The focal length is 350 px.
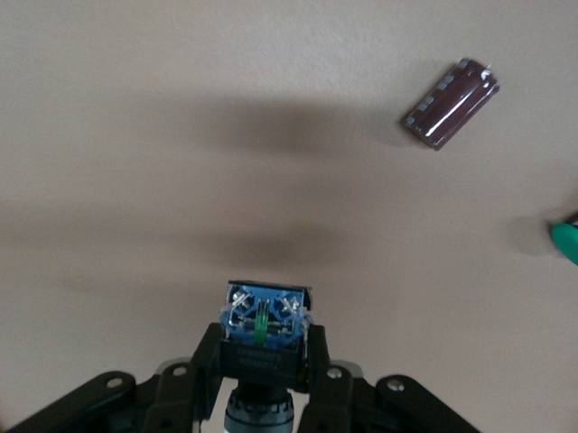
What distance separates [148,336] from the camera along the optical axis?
1.024 feet

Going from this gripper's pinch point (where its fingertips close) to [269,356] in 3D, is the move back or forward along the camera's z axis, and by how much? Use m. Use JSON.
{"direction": "back", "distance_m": 0.024}

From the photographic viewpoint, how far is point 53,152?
25.7 cm

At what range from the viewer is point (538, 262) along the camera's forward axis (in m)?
0.271

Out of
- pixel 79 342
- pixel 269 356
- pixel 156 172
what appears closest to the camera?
pixel 269 356

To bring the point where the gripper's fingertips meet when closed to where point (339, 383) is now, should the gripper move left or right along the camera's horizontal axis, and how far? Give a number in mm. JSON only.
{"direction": "right", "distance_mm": 26}

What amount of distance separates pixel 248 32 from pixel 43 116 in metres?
0.159

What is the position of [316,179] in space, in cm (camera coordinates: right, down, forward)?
(1.8, -2.8, 25.5)

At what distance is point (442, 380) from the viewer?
316 millimetres

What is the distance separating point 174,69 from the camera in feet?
0.764

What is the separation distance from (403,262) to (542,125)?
13.4 cm

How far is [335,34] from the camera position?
0.726 feet

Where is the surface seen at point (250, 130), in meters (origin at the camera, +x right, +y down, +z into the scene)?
(-0.029, -0.061, 0.245)

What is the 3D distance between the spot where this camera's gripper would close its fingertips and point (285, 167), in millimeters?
131

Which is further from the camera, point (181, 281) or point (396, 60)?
point (181, 281)

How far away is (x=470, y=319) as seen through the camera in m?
0.292

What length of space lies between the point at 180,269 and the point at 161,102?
131 millimetres

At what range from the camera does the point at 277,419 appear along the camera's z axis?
13.9 centimetres

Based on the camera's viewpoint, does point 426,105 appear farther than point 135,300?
No

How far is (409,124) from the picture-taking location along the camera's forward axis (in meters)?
0.221

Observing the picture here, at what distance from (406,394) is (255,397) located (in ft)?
0.218

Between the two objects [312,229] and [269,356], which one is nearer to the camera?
[269,356]

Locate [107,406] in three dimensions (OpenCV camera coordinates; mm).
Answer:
(-53, 55, 100)

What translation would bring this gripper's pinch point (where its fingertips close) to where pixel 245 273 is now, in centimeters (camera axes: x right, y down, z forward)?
(-2.7, -1.4, 12.1)

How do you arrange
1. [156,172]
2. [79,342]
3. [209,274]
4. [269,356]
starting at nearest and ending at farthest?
[269,356] → [156,172] → [209,274] → [79,342]

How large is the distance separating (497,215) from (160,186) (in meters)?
0.253

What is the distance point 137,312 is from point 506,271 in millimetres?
309
